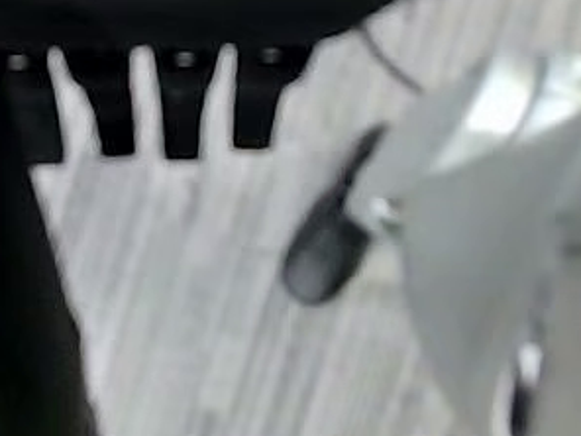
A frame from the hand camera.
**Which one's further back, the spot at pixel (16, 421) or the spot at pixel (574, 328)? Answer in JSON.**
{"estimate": "spot at pixel (574, 328)"}

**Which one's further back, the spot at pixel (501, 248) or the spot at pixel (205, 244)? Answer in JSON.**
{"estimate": "spot at pixel (205, 244)"}

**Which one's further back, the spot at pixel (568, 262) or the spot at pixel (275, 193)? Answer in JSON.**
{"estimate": "spot at pixel (275, 193)"}

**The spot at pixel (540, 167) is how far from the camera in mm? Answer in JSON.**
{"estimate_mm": 179}

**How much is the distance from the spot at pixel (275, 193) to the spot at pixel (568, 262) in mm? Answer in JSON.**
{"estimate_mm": 468}

